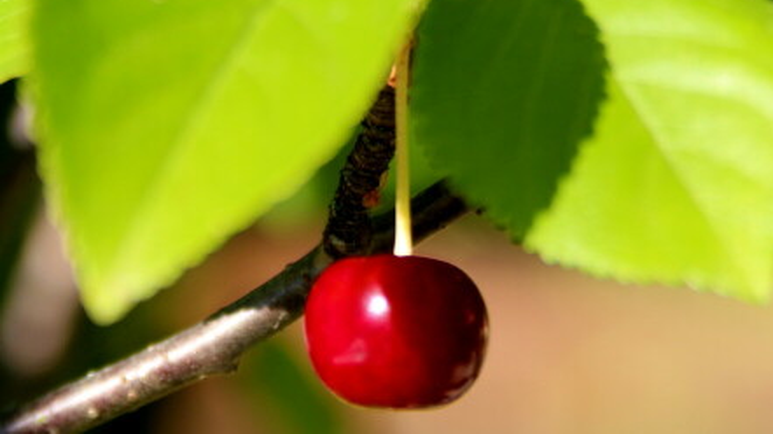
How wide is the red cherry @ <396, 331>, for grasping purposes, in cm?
1.9 cm.
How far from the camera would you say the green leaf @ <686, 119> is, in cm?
18.0 cm.
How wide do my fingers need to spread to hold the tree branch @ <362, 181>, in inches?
0.2 in.
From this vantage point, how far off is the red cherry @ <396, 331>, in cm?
19.3 cm.
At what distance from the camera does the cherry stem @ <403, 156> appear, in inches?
7.9 in.
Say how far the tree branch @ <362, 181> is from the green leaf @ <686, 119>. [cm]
6.1 cm.
